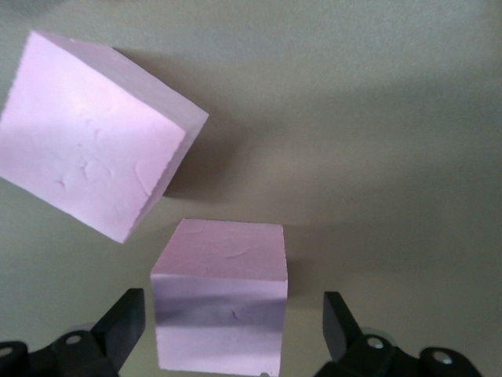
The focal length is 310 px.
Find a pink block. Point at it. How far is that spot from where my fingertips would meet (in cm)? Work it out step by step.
Where the fingertips would meet: pixel (234, 306), depth ≈ 16.4 cm
Pink block: pixel (96, 135), depth ≈ 11.6 cm
Ahead = object depth − fingertip depth = 11.6 − 16.4 = -4.8 cm
Right of the fingertips ≈ -5.0 cm
Down from the fingertips ≈ -8.4 cm
Total distance = √(ahead² + right² + down²) = √((-4.8)² + (-5.0)² + (-8.4)²) = 10.9 cm
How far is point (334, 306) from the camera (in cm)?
13.3
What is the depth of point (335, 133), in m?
0.17
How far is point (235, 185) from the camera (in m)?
0.18
